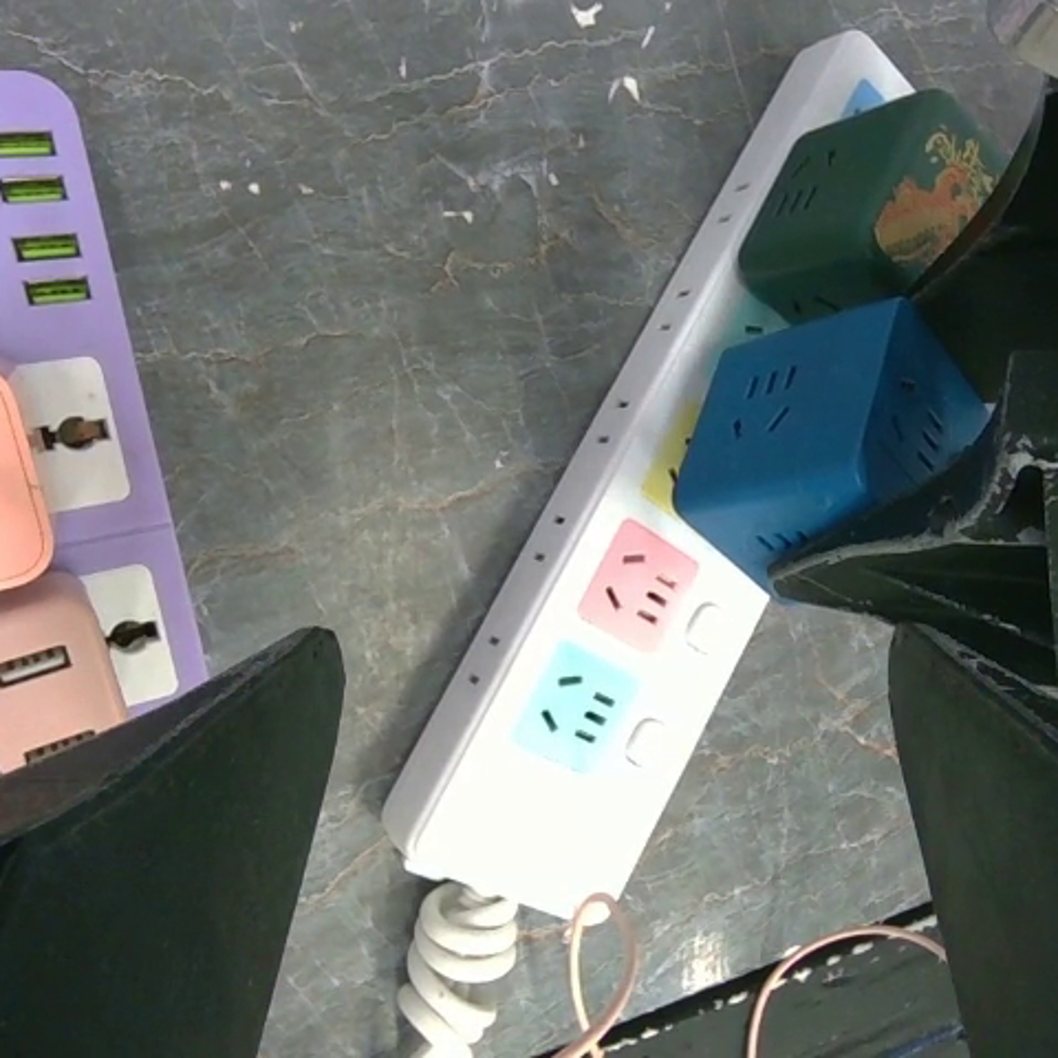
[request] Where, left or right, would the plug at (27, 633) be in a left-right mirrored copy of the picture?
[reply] Right.
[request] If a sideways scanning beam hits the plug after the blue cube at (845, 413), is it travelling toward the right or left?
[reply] Left.
